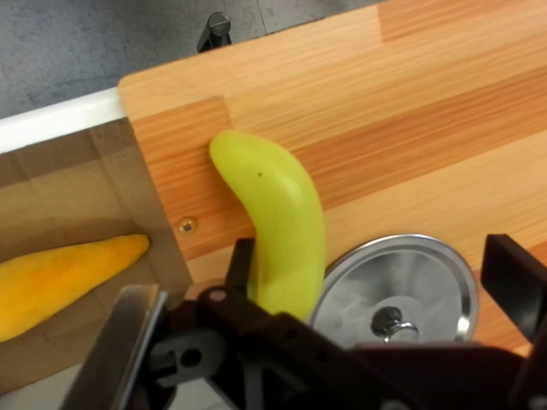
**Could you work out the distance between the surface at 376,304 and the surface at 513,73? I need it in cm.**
approx. 12.4 centimeters

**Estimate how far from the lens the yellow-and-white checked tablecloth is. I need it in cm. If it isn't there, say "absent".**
absent

